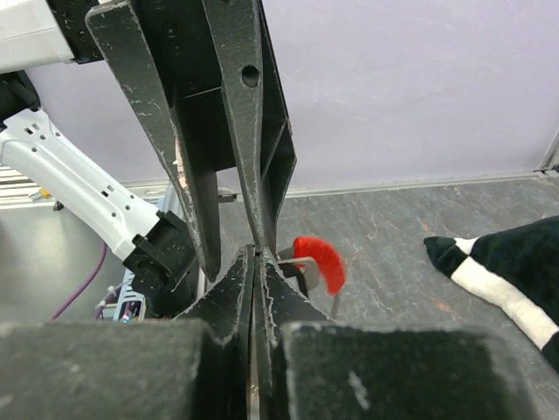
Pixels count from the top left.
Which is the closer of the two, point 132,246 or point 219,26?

Going with point 219,26.

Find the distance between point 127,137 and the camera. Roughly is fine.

706 millimeters or so.

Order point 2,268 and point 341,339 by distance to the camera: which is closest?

The closer one is point 341,339.

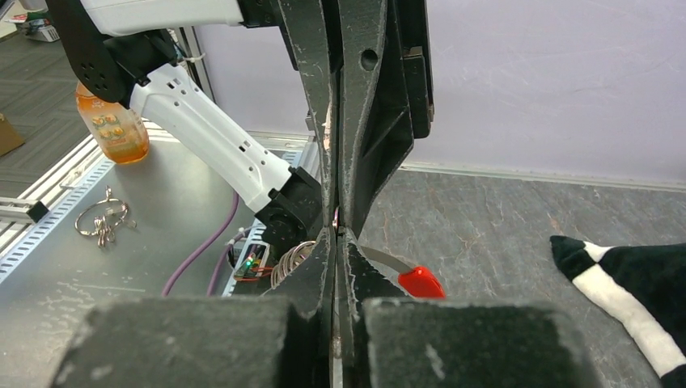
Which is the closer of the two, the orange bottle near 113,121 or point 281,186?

Going with point 281,186.

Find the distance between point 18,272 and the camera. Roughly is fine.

525 millimeters or so.

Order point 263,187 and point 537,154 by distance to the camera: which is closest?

The closer one is point 263,187.

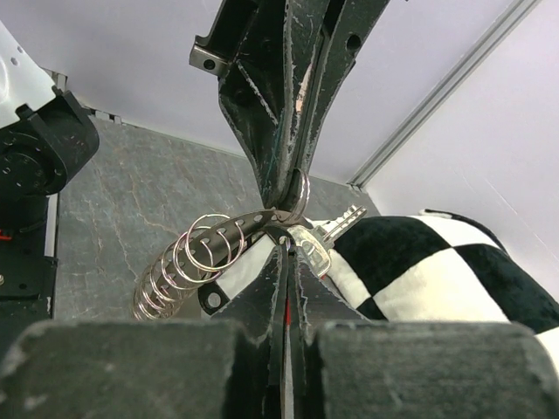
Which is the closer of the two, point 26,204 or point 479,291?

Going with point 26,204.

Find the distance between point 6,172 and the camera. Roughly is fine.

320 millimeters or so.

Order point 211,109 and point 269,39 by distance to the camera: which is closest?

The closer one is point 269,39.

